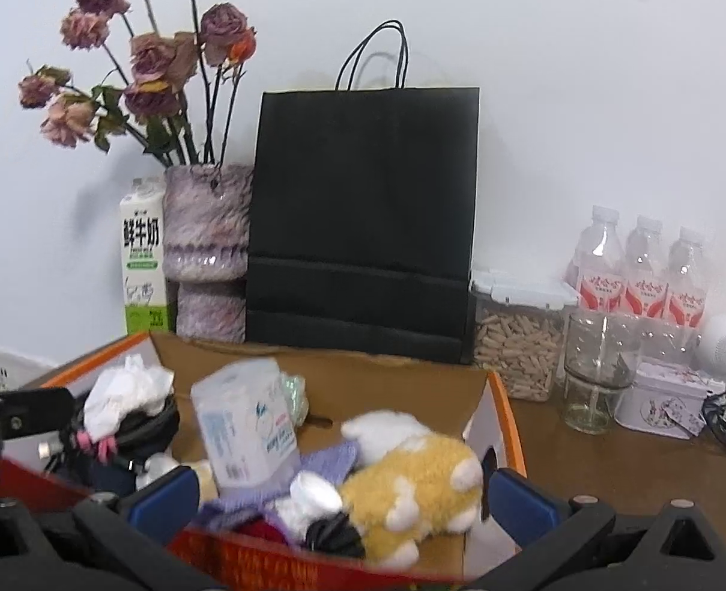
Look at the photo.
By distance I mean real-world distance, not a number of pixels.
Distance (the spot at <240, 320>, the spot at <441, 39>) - 457 millimetres
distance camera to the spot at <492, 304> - 454 millimetres
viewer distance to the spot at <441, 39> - 509 millimetres
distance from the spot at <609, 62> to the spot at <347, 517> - 585 millimetres
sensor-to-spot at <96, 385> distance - 274 millimetres
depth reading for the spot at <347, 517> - 210 millimetres
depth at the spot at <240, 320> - 576 millimetres
